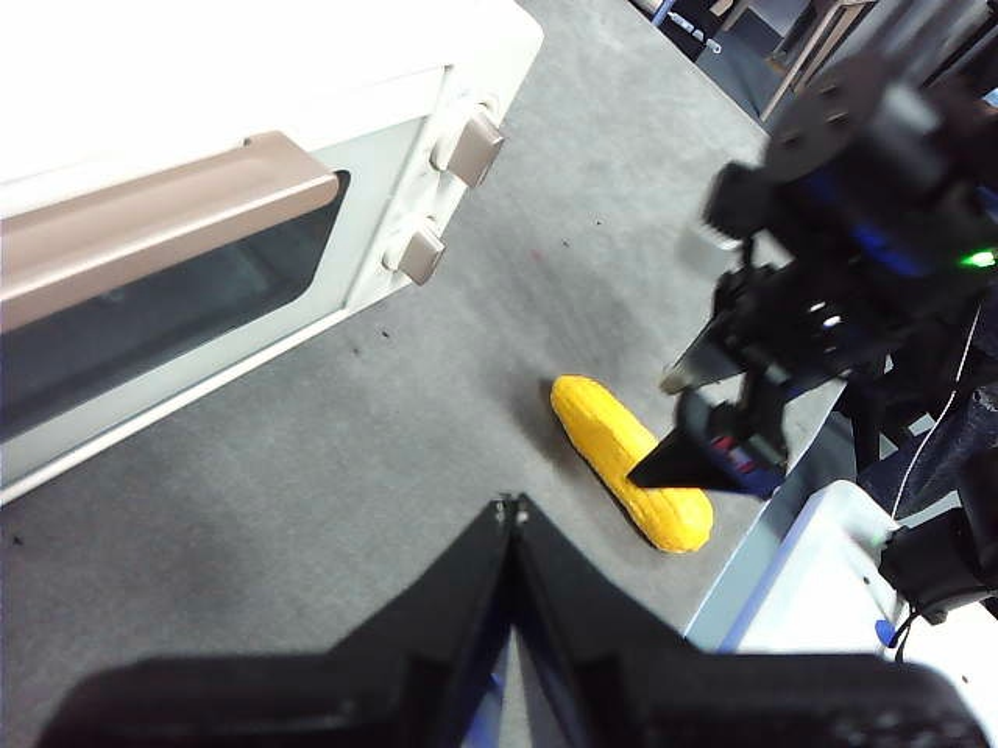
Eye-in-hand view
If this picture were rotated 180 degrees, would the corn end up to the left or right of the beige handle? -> Left
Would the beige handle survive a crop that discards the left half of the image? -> No
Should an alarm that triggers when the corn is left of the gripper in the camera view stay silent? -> Yes
